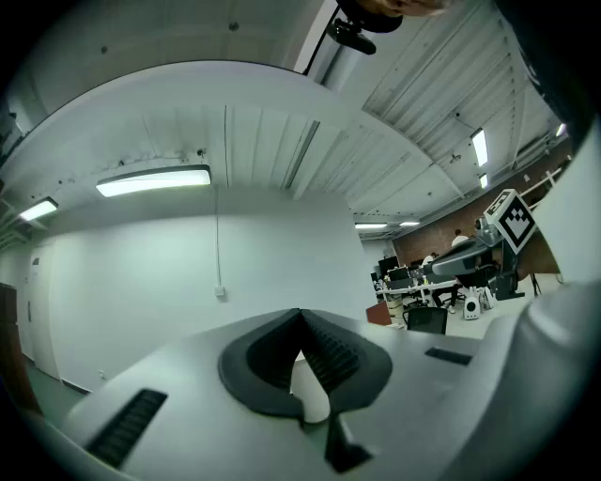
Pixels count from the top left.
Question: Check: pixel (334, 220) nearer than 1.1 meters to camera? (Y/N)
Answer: N

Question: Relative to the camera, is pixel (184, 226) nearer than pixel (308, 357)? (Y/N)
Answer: N

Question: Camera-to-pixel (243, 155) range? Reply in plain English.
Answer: Pixel (243, 155) sits about 1.35 meters away.

